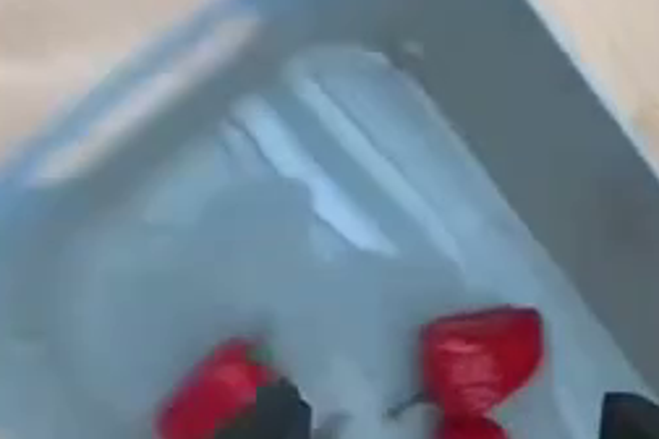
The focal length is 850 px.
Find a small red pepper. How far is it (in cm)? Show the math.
Position in the image: (482, 346)
Opposite edges: (423, 366), (543, 356)
Apparent span = √((543 − 423)² + (366 − 356)²) = 120 px
Actual span ≈ 3.4 cm
Distance from the camera = focal length × actual span ÷ apparent span = 850 × 3.4 ÷ 120 = 24.1 cm
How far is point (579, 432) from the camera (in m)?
0.252
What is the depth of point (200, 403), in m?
0.211
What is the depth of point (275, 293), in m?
0.237
